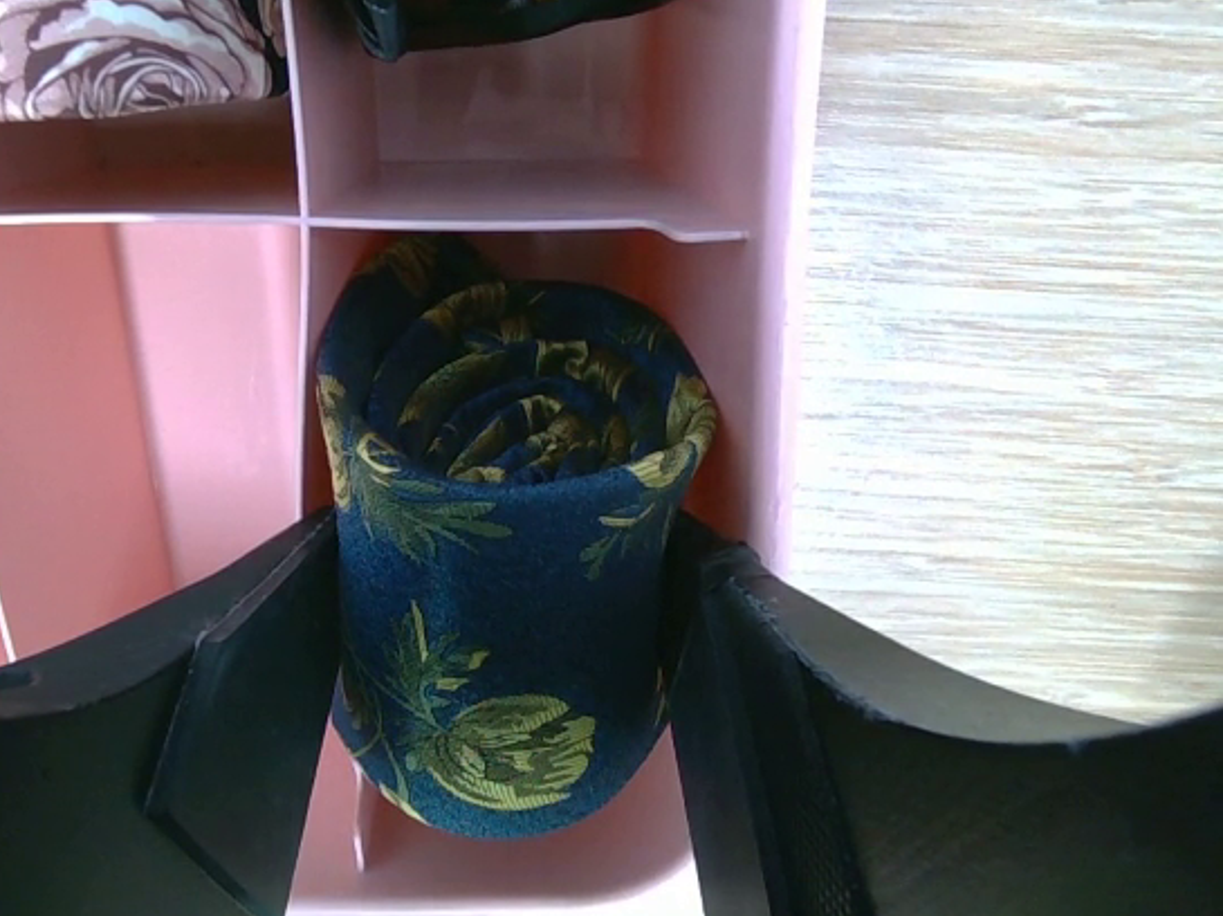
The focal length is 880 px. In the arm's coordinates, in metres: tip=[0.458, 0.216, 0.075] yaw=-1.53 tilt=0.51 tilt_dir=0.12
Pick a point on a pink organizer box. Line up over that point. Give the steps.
Pink organizer box: pixel (52, 324)
Where the gripper would land: (492, 520)
Offset right in the picture ≈ -0.087 m
Offset up in the picture ≈ 0.027 m
Picture right, in the arm's axes = (cos(yaw), sin(yaw)) = (cos(-1.53), sin(-1.53)) = (0.041, -0.999)
Picture up, in the arm's axes = (-sin(yaw), cos(yaw)) = (0.999, 0.041)
Move = offset right × picture right + offset up × picture up = -0.087 × (0.041, -0.999) + 0.027 × (0.999, 0.041) = (0.023, 0.088) m
Target = tip + move = (0.458, 0.216) + (0.023, 0.088) = (0.481, 0.304) m
Length of the move = √(0.023² + 0.088²) = 0.091 m
Lined up before moving (within 0.02 m)? 0.091 ≥ 0.02, so no
